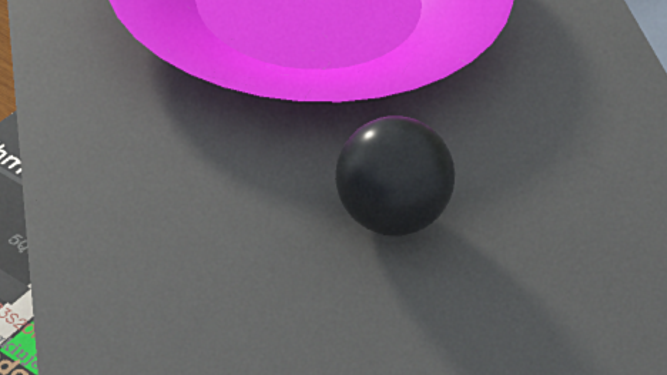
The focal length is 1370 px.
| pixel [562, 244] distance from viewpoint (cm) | 46 |
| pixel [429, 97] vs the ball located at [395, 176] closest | ball located at [395, 176] |
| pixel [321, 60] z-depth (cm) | 52 |
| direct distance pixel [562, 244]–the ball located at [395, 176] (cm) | 7 |
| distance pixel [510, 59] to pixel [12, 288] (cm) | 40 |
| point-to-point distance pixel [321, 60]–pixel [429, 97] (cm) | 4 |
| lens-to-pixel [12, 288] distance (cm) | 81 |
